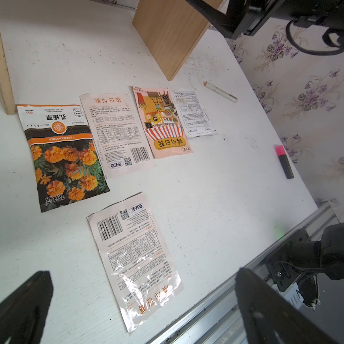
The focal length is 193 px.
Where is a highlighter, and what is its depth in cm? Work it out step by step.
Pixel: (285, 161)
Edge pixels: (278, 145), (291, 179)
Span in pixels = √((291 − 278)² + (179 − 145)²) = 36 px
Real span ≈ 11.0 cm
Depth = focal length × real span / span in pixels = 193 × 11.0 / 36 = 59.0 cm
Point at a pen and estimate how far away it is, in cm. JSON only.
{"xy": [221, 92], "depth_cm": 60.9}
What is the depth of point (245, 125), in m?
0.607
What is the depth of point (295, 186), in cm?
60.9
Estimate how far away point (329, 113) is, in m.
0.626
